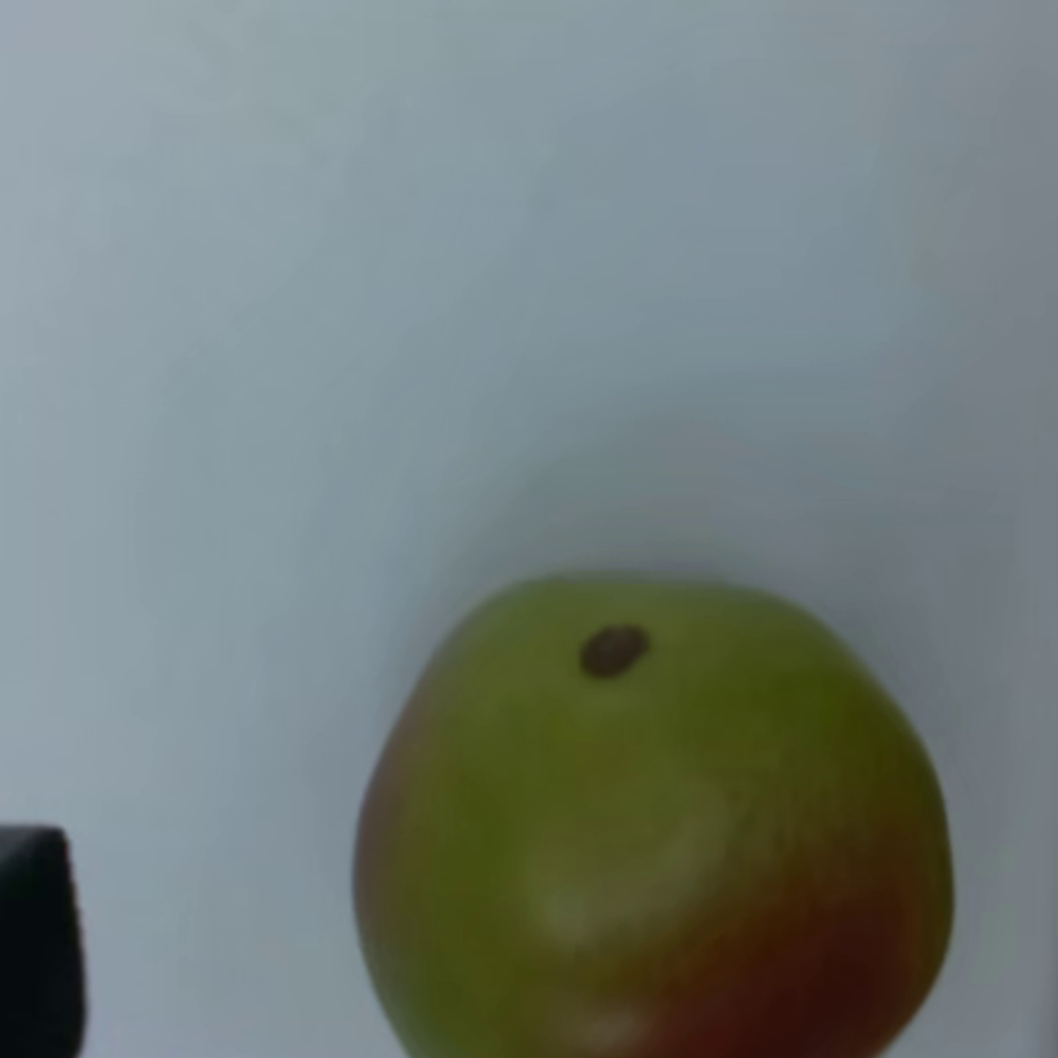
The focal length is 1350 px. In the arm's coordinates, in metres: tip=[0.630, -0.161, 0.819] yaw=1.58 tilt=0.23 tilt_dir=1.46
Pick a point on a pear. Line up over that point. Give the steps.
Pear: pixel (654, 830)
Going straight down, the gripper lands at: (546, 733)
Offset right in the image ≈ 0.009 m
Offset up in the image ≈ -0.006 m
Image right, in the arm's axes = (cos(yaw), sin(yaw)) = (cos(1.58), sin(1.58)) = (-0.009, 1.000)
Image up, in the arm's axes = (-sin(yaw), cos(yaw)) = (-1.000, -0.009)
Move = offset right × image right + offset up × image up = 0.009 × (-0.009, 1.000) + (-0.006) × (-1.000, -0.009) = (0.006, 0.009) m
Target = tip + move = (0.630, -0.161) + (0.006, 0.009) = (0.636, -0.152) m
Length of the move = √(0.006² + 0.009²) = 0.011 m
Already lined up (within 0.02 m)? 0.011 < 0.02, so yes
